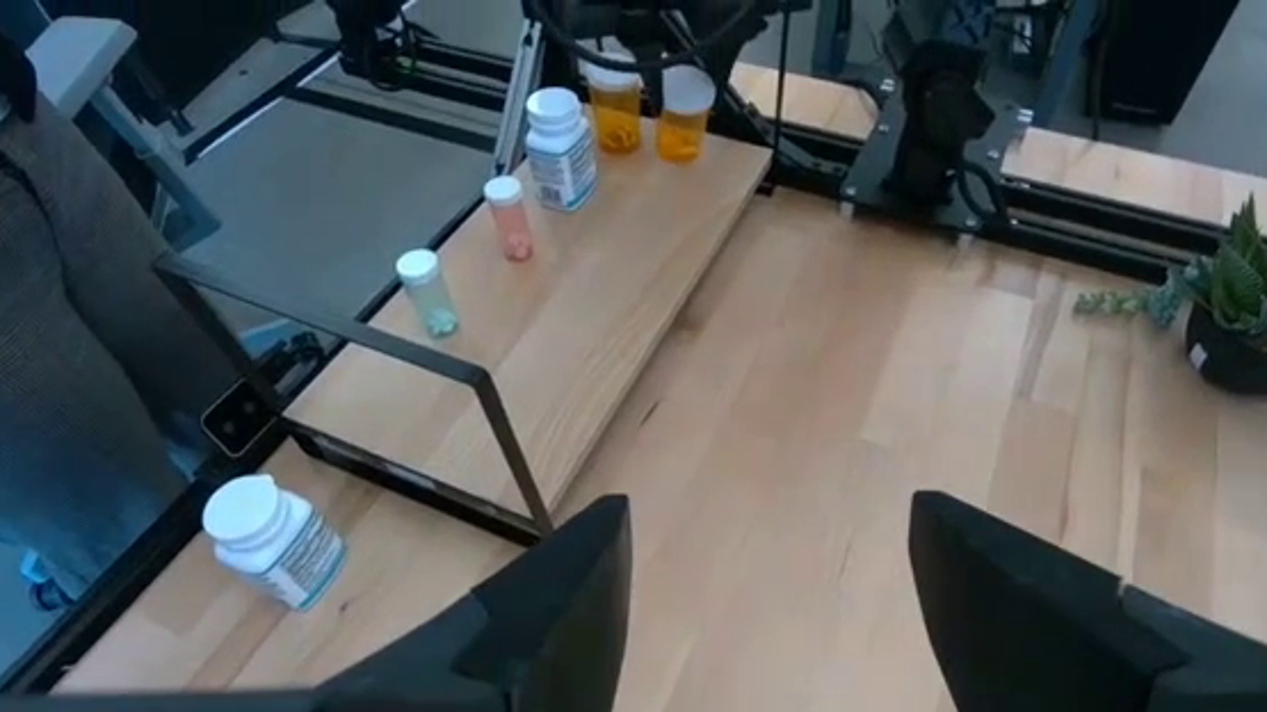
**In the camera image, is it false that the orange-pink bottle at (501,190) isn't on the white bottle at (279,546)'s left?**
No

**For a loop over y counting up from 0 in top-left-origin pixel coordinates, which is reached first, the orange-pink bottle at (501,190) or the white bottle at (279,546)?**
The orange-pink bottle

**After the wrist spins the camera half a turn around its viewing axis, where would the orange-pink bottle at (501,190) be relative to the white bottle at (279,546): left or right?**
Left

